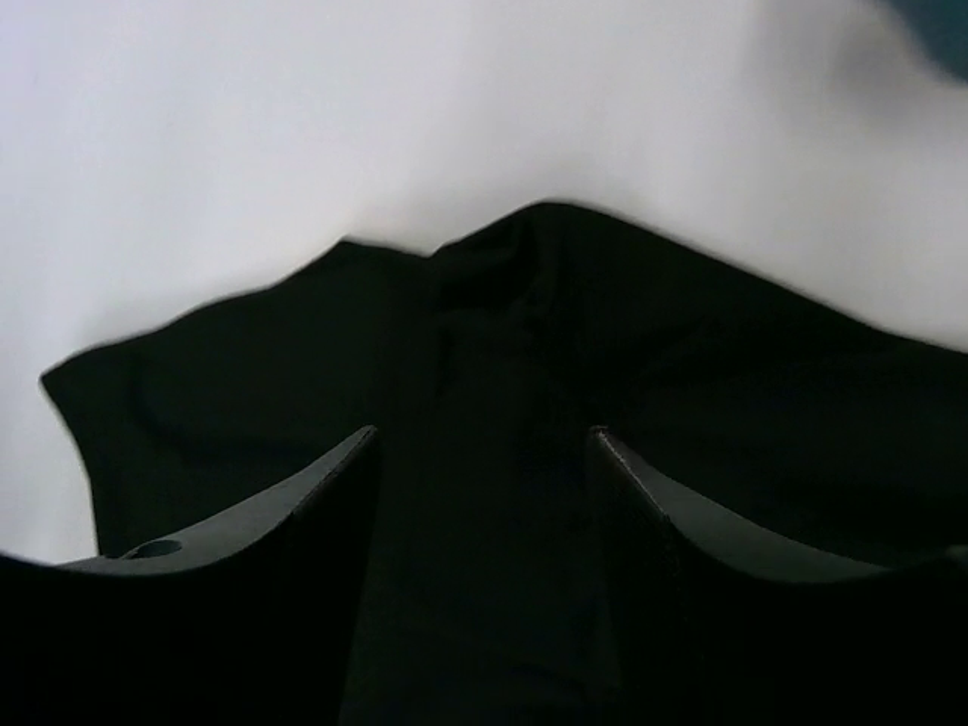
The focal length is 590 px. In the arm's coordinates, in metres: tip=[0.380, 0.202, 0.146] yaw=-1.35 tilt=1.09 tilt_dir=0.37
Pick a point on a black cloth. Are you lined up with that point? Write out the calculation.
Black cloth: at (563, 321)
Spot straight below the gripper: (560, 450)
Gap right in the image ~ 0.003 m
Gap up in the image ~ 0.056 m
Image right, in the arm's axes = (cos(yaw), sin(yaw)) = (cos(-1.35), sin(-1.35)) = (0.219, -0.976)
Image up, in the arm's axes = (-sin(yaw), cos(yaw)) = (0.976, 0.219)
Move = gap right * image right + gap up * image up = 0.003 * (0.219, -0.976) + 0.056 * (0.976, 0.219) = (0.055, 0.009) m
Target = tip + move = (0.380, 0.202) + (0.055, 0.009) = (0.435, 0.211) m
Distance to move = sqrt(0.055**2 + 0.009**2) = 0.056 m
Lined up (within 0.02 m)? 0.056 >= 0.02, so no
